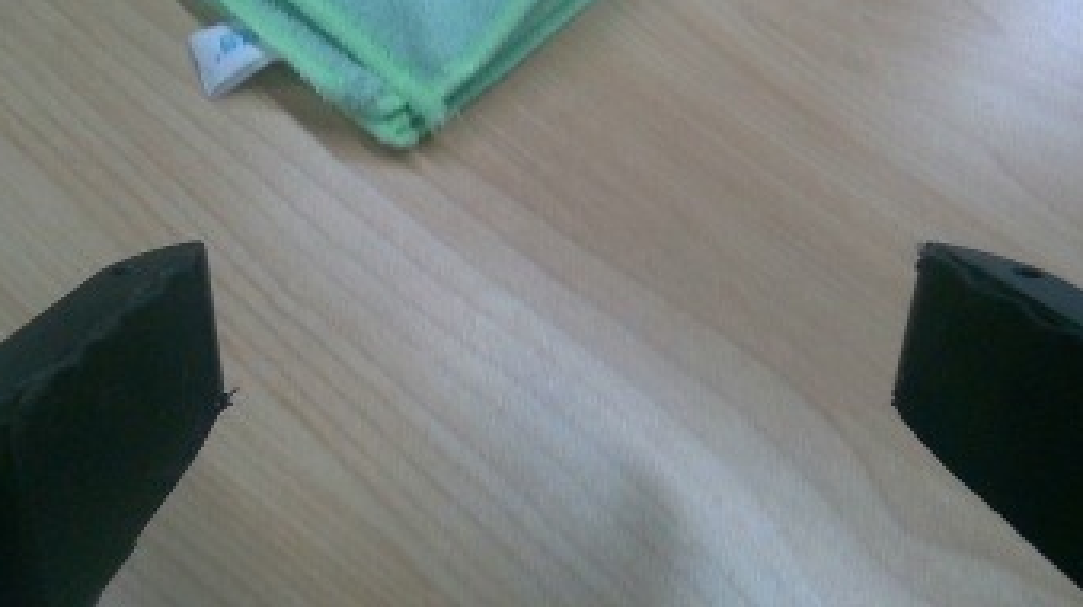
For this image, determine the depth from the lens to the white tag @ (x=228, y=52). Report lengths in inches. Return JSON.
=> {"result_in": 8}
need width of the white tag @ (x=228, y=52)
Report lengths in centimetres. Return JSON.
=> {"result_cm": 2}
